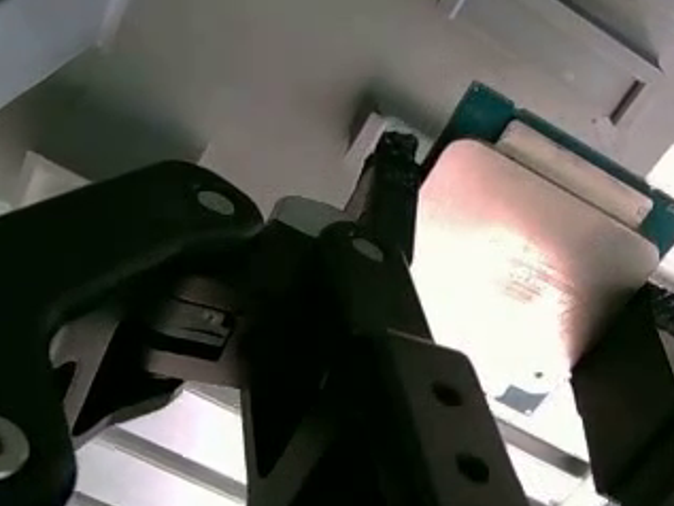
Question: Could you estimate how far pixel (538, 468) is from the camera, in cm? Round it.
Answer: Its depth is about 30 centimeters.

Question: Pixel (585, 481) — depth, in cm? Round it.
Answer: 30 centimeters or so.

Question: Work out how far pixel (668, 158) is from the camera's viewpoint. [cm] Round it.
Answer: Looks like 23 centimeters.

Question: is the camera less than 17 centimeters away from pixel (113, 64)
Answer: No.

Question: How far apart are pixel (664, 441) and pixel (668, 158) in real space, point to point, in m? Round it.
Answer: My estimate is 0.14 meters.

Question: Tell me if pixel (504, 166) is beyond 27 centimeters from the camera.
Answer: No.

